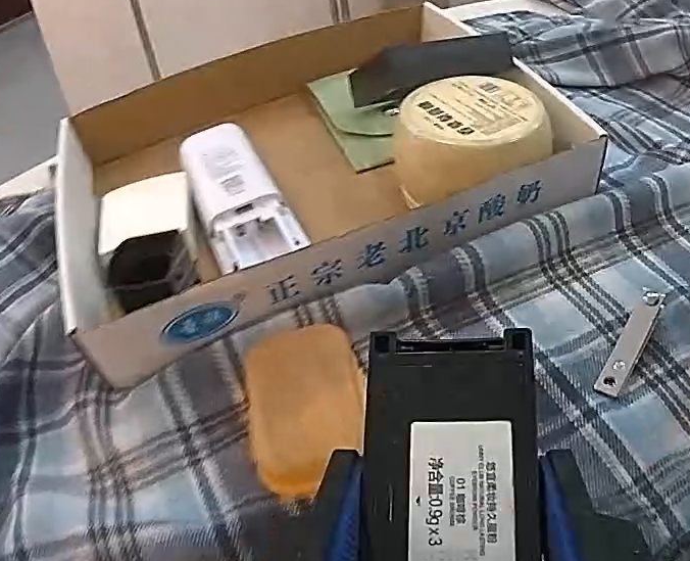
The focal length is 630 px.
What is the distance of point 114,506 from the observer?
20.4 cm

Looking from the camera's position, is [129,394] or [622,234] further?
[622,234]

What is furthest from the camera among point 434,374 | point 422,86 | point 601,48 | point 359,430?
point 601,48

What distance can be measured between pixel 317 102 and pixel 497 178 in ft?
0.510

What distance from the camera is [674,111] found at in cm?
33.9

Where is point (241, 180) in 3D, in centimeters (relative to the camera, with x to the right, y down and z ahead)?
(-5.2, -4.9, 30.4)

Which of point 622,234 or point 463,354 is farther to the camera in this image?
point 622,234

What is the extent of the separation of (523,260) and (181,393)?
0.146 meters

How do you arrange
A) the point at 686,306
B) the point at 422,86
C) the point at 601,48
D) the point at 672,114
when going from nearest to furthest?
1. the point at 686,306
2. the point at 422,86
3. the point at 672,114
4. the point at 601,48

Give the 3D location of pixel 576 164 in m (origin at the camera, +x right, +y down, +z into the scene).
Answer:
(0.100, -0.052, 0.259)

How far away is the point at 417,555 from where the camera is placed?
0.338ft

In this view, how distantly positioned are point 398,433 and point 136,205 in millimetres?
220

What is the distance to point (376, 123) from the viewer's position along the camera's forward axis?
0.344 m

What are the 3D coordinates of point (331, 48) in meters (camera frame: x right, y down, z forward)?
(-0.012, -0.144, 0.375)

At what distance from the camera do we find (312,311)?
239 millimetres

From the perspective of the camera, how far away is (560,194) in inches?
10.53

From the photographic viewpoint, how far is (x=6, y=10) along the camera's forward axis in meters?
3.399

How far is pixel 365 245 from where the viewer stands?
241 millimetres

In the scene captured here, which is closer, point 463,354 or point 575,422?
point 463,354

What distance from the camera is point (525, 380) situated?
11.8 centimetres

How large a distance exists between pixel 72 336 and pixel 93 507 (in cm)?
6.2

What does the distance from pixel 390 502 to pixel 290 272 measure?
137mm

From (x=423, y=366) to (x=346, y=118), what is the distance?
0.819 feet
